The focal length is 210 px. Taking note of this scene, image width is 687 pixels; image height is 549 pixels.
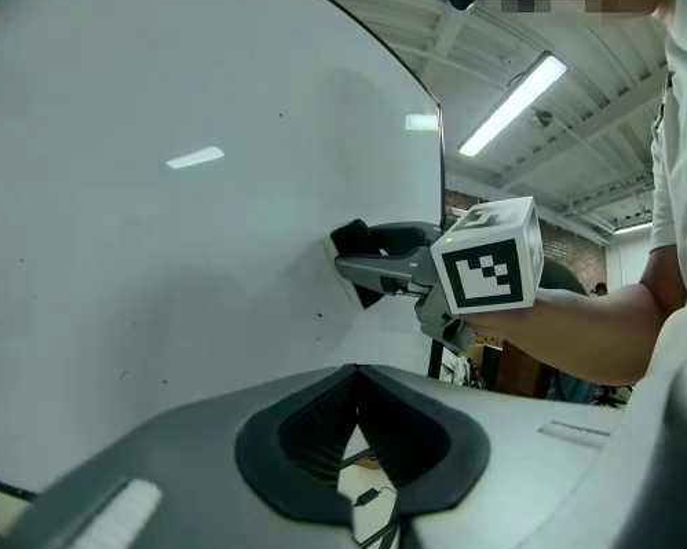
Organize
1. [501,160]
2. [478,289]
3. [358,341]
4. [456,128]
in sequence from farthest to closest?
[501,160] → [456,128] → [358,341] → [478,289]

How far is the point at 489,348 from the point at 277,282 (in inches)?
99.05

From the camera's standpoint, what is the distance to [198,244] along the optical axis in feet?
0.587

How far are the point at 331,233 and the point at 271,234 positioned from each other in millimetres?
71

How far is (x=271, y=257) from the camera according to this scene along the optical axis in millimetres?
225

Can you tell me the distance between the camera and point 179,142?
0.158 metres

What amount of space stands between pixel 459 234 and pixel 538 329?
127 millimetres

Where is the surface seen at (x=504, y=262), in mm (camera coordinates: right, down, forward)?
(106, -8, 115)

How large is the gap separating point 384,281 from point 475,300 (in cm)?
8.5

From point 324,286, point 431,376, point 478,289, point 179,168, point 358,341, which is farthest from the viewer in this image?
point 431,376

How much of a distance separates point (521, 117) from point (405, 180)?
2.400m

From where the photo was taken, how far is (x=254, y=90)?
0.197 m

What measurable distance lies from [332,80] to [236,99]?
0.587 feet

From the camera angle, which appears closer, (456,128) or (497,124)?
(497,124)

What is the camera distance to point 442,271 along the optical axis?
0.475ft

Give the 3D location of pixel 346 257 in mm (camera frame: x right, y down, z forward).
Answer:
(3, -18, 227)

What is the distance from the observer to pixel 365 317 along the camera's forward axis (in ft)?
1.045

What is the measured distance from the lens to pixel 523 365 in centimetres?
129.9

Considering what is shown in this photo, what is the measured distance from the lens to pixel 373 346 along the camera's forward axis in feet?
1.089

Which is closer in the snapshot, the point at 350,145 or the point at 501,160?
the point at 350,145

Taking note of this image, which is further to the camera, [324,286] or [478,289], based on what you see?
[324,286]

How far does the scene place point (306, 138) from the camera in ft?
0.808

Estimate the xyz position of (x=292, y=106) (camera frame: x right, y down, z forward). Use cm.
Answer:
(-7.2, -22.5, 23.0)
